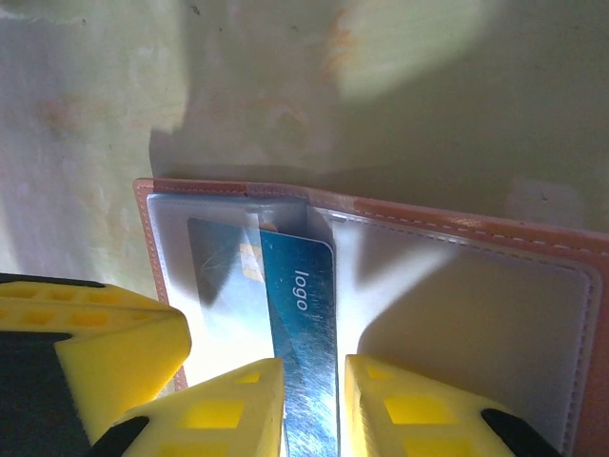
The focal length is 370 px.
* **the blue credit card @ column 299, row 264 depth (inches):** 3.9
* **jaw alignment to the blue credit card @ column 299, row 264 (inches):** left by 0.2 and up by 0.9
